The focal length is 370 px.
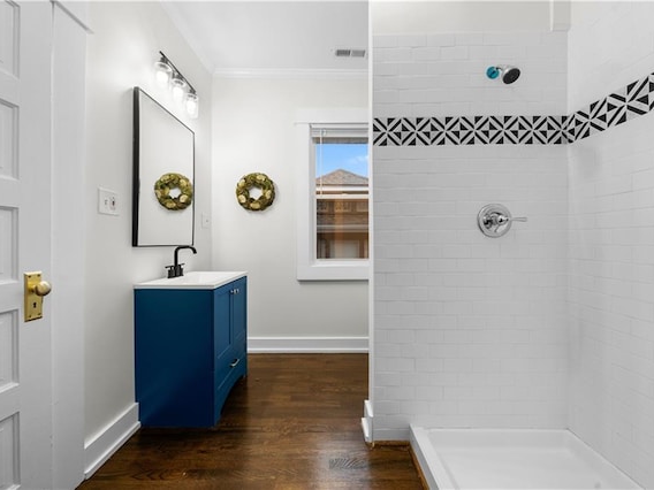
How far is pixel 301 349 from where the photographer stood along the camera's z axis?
3.27 metres

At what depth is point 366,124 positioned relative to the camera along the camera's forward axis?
10.8 ft

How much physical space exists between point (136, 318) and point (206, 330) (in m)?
0.39

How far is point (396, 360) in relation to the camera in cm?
176

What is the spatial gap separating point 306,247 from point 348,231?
45 cm

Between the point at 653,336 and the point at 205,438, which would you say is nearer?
the point at 653,336

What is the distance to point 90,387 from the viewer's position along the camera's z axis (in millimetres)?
1592

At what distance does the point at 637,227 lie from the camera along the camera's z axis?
1.32 m

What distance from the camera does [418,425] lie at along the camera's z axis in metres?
1.76

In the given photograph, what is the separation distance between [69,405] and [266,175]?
2.30m

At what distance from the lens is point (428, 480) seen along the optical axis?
1.43 metres

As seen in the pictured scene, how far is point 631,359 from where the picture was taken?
1359mm

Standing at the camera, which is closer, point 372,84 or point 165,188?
point 372,84

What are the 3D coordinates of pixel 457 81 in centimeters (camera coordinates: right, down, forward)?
(62, -78, 174)

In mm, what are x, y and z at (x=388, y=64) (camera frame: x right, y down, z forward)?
(293, -861, 1748)

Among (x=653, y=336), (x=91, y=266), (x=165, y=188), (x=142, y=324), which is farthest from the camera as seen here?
(x=165, y=188)

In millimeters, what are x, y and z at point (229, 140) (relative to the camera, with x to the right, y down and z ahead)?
(-871, -932, 3266)

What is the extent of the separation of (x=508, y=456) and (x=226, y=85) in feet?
11.0

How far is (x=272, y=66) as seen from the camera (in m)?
3.18

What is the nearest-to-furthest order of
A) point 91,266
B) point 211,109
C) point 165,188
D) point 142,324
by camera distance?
1. point 91,266
2. point 142,324
3. point 165,188
4. point 211,109

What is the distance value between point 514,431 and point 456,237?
0.95 m

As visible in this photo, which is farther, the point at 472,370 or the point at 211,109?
the point at 211,109

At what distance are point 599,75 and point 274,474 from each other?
2.16m
